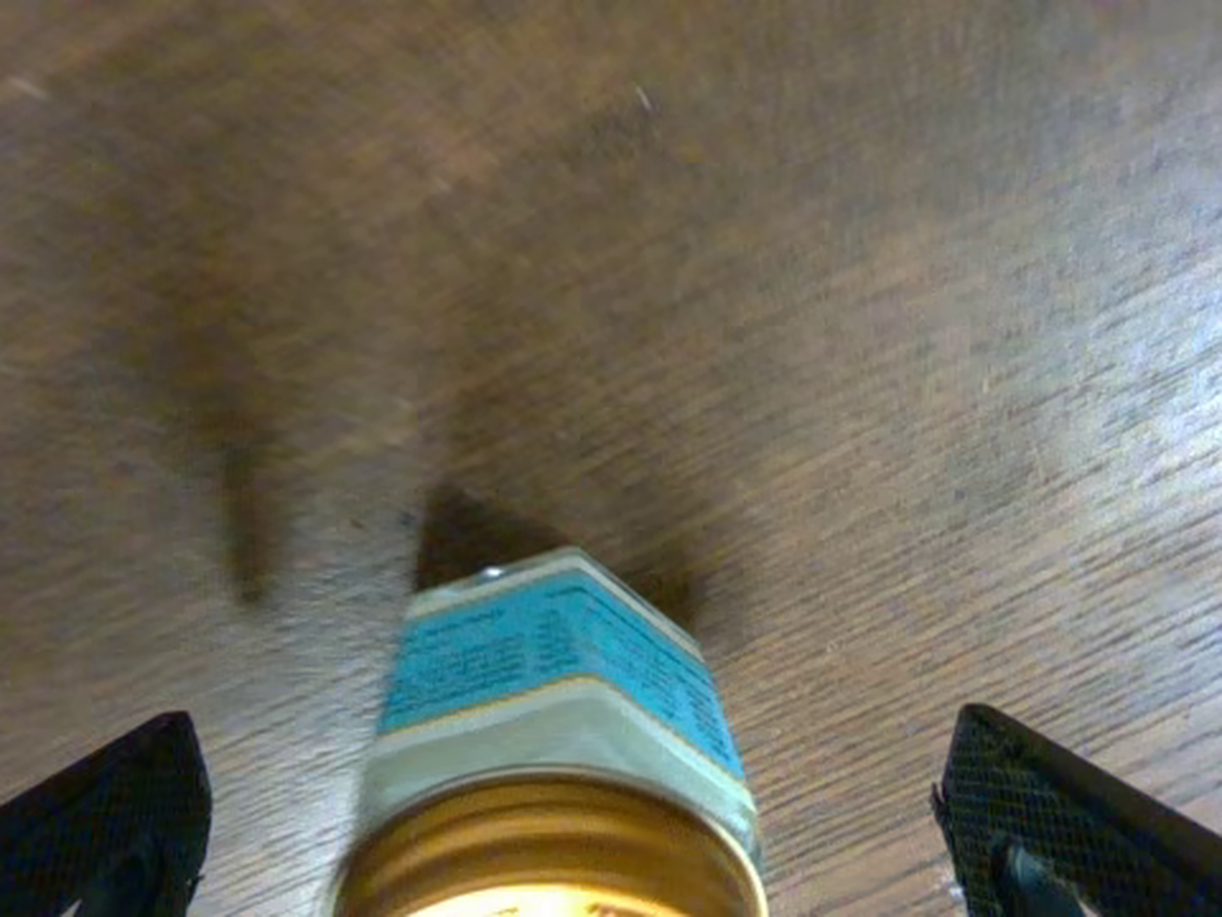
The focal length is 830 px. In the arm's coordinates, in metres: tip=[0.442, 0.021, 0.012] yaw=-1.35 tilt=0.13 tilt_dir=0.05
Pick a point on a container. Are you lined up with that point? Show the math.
Container: at (556, 798)
Spot straight below the gripper: (573, 636)
Error right in the picture ≈ -0.002 m
Error up in the picture ≈ 0.013 m (measured in the arm's xy plane; from this camera angle, the point appears below the landing spot)
Picture right, in the arm's axes = (cos(yaw), sin(yaw)) = (cos(-1.35), sin(-1.35)) = (0.219, -0.976)
Picture up, in the arm's axes = (-sin(yaw), cos(yaw)) = (0.976, 0.219)
Move = error right × picture right + error up × picture up = -0.002 × (0.219, -0.976) + 0.013 × (0.976, 0.219) = (0.012, 0.005) m
Goal = tip + move = (0.442, 0.021) + (0.012, 0.005) = (0.454, 0.026) m
Distance to move = √(0.012² + 0.005²) = 0.013 m
Lined up (within 0.02 m)? 0.013 < 0.02, so yes
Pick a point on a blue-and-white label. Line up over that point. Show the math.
Blue-and-white label: at (548, 632)
Spot straight below the gripper: (573, 636)
Error right in the picture ≈ -0.003 m
Error up in the picture ≈ 0.014 m
Picture right, in the arm's axes = (cos(yaw), sin(yaw)) = (cos(-1.35), sin(-1.35)) = (0.219, -0.976)
Picture up, in the arm's axes = (-sin(yaw), cos(yaw)) = (0.976, 0.219)
Move = error right × picture right + error up × picture up = -0.003 × (0.219, -0.976) + 0.014 × (0.976, 0.219) = (0.013, 0.006) m
Goal = tip + move = (0.442, 0.021) + (0.013, 0.006) = (0.455, 0.027) m
Distance to move = √(0.013² + 0.006²) = 0.014 m
Lined up to begin with (within 0.02 m)? 0.014 < 0.02, so yes
